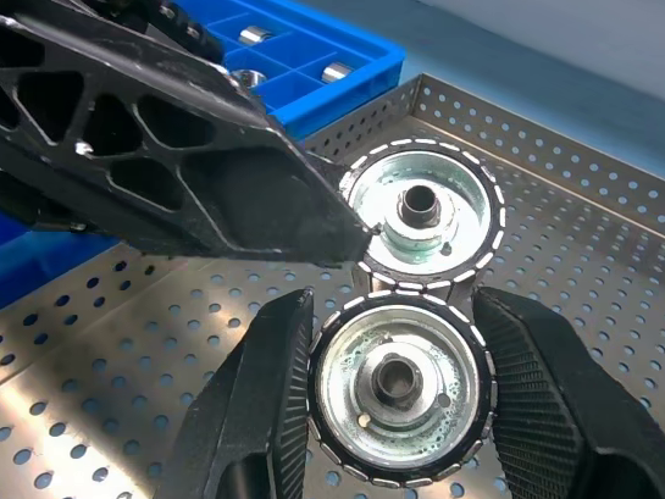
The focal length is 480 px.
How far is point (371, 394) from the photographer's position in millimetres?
86

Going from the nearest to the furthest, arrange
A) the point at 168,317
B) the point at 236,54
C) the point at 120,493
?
the point at 120,493
the point at 168,317
the point at 236,54

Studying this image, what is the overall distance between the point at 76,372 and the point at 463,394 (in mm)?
218

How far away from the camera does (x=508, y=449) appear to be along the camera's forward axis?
8.2 centimetres

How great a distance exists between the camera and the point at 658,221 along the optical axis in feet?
1.24

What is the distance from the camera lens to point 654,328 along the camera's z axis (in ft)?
1.03

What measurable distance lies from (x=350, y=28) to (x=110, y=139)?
40.3 centimetres

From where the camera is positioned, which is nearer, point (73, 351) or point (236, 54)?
point (73, 351)

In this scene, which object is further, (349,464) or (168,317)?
(168,317)

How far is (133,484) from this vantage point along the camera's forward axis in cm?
20.9

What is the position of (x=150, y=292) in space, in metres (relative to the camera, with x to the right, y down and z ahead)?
(-0.104, 0.024, 0.275)

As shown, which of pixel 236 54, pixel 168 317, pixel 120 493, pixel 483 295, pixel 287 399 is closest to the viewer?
pixel 287 399

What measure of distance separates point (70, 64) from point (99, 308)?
0.698 feet

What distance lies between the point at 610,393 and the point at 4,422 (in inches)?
9.88

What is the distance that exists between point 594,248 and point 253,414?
0.37 m

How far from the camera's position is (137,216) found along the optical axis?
0.08m

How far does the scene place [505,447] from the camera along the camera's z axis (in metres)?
0.08

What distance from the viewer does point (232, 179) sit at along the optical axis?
0.265 feet

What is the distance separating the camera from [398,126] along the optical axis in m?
0.45

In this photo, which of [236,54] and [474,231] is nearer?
[474,231]

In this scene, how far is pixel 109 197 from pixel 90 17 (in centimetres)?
2.7

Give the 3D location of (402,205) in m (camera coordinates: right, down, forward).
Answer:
(0.014, -0.009, 0.096)

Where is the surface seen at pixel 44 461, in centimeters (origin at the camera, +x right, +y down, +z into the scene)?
(-12.7, 9.4, 21.0)
